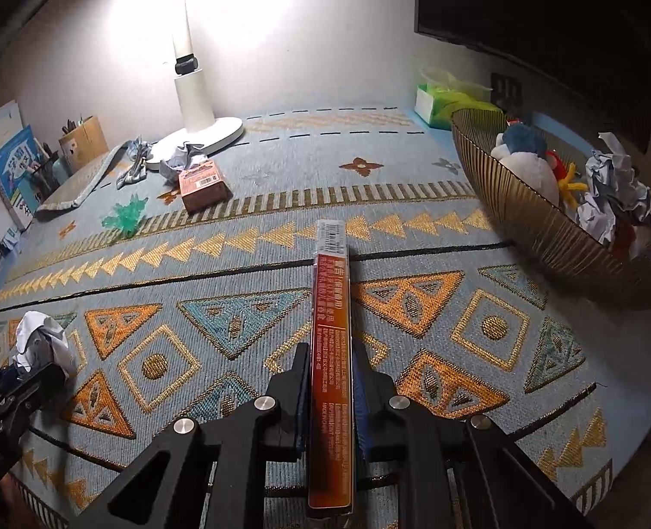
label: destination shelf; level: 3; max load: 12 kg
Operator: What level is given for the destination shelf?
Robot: The destination shelf is at level 3.
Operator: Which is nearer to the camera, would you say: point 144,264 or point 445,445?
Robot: point 445,445
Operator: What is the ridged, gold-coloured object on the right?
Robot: It is a large bowl or basket holding various items.
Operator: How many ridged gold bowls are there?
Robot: There is one ridged gold bowl.
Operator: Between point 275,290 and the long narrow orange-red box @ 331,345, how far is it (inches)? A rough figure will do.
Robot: 2
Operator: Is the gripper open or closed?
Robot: Closed around a box
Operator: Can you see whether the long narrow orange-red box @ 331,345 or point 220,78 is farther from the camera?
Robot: point 220,78
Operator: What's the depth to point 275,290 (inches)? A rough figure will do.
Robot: 6
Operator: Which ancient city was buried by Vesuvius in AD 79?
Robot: Pompeii was buried when Mount Vesuvius erupted in AD 79.
